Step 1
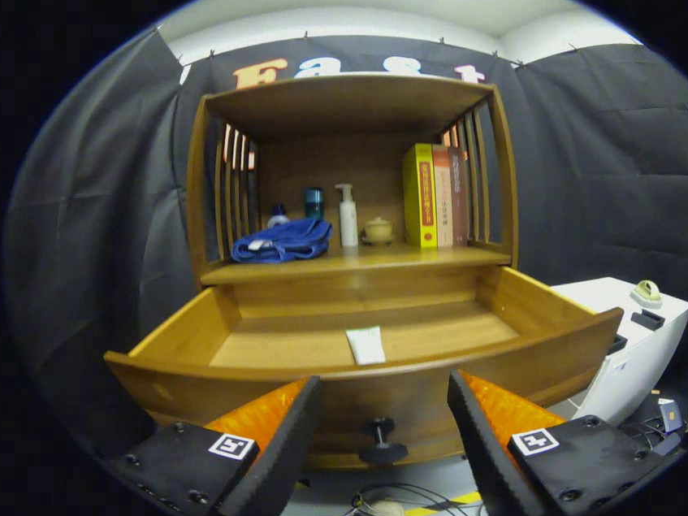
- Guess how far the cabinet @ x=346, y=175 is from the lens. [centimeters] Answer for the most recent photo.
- 76.5 centimeters.
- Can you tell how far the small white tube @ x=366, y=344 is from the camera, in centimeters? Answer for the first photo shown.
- 39.0 centimeters.
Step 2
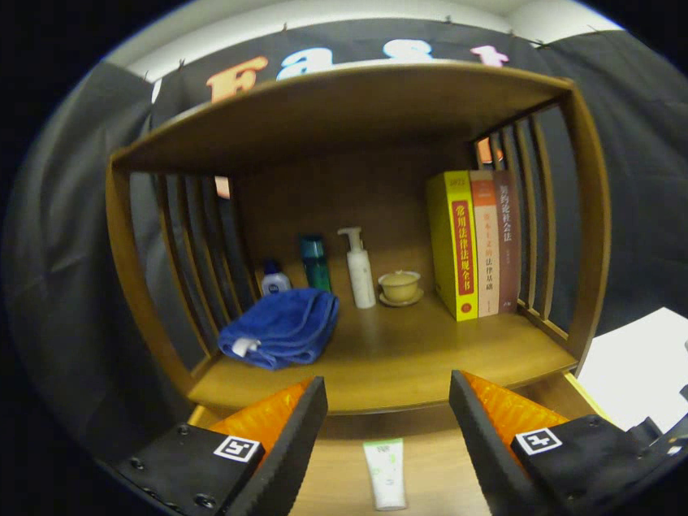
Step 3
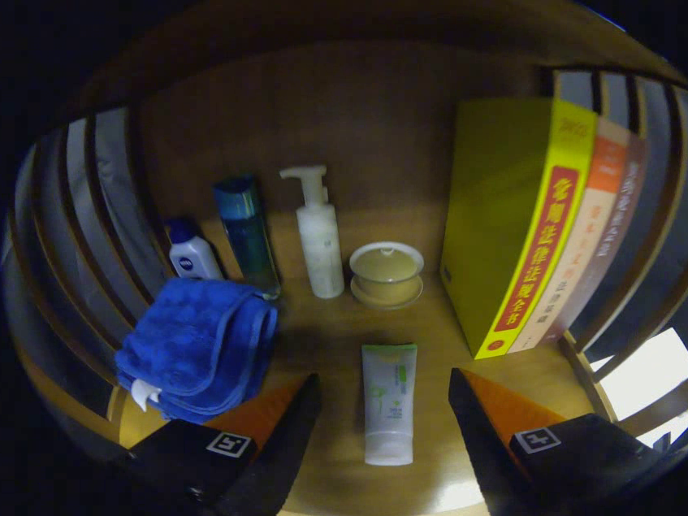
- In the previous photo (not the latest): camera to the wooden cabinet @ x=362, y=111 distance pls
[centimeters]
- 31.3 centimeters.
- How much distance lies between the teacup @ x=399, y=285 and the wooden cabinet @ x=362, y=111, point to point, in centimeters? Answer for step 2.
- 37.4 centimeters.
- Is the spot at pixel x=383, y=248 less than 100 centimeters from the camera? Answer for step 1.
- Yes.
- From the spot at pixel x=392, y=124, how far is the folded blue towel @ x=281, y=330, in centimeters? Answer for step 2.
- 41.8 centimeters.
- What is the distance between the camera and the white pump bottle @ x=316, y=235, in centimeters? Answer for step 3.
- 30.8 centimeters.
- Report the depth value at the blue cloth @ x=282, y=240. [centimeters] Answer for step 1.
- 53.3 centimeters.
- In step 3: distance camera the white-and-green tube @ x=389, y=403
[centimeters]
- 19.4 centimeters.
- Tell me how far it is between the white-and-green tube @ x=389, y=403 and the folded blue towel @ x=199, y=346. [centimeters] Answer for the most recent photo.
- 18.4 centimeters.
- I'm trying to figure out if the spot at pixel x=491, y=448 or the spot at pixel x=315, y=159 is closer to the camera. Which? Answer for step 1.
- The spot at pixel x=491, y=448.
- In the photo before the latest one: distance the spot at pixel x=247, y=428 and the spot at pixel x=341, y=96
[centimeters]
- 34.2 centimeters.
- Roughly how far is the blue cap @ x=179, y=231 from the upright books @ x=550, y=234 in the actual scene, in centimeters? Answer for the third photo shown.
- 41.5 centimeters.
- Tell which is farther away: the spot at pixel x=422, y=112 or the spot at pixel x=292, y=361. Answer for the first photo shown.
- The spot at pixel x=422, y=112.
